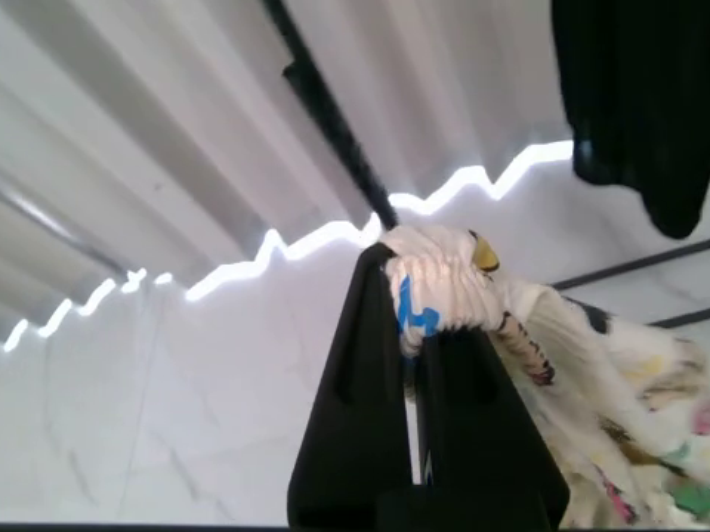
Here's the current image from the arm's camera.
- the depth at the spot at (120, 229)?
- 128.5cm.
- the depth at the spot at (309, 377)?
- 113.4cm.
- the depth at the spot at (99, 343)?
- 149.5cm.
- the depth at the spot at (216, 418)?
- 117.3cm.
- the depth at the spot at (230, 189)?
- 125.4cm.
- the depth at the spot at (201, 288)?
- 142.6cm.
